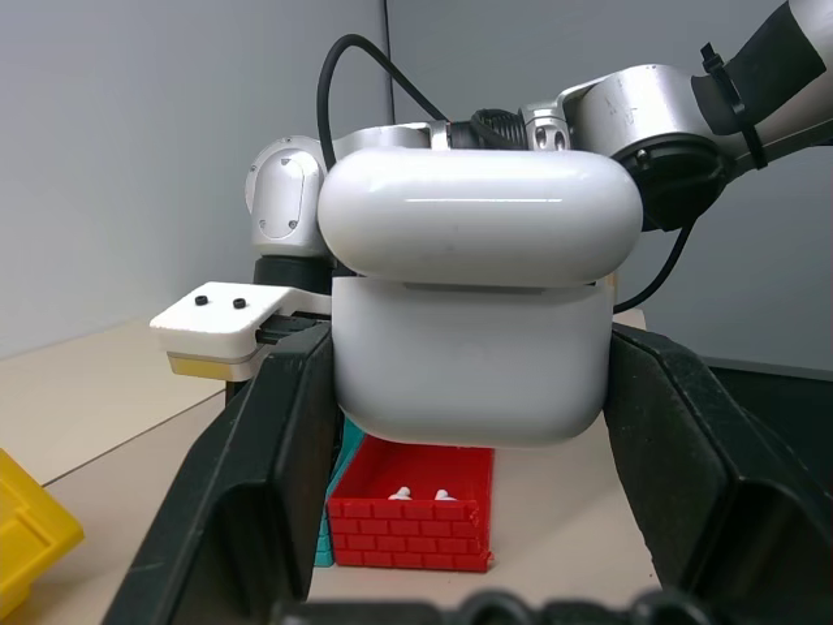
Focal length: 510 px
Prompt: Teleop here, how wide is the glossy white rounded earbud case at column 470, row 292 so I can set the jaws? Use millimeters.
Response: 48

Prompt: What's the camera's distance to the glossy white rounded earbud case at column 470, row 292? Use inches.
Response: 3.4

